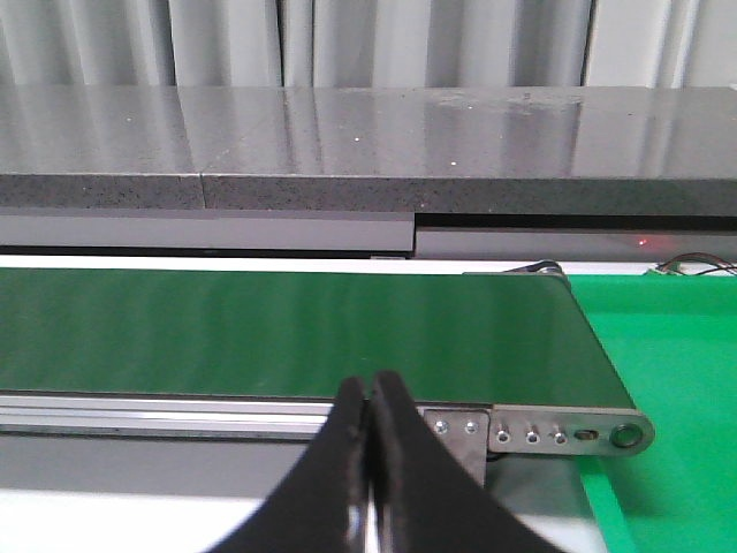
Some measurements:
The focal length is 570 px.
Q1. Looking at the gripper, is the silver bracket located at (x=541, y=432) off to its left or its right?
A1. right

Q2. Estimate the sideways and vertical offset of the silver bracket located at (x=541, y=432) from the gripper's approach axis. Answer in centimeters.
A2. right by 8.6; down by 11.3

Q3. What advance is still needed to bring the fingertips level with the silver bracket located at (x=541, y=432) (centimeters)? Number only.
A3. 14.6

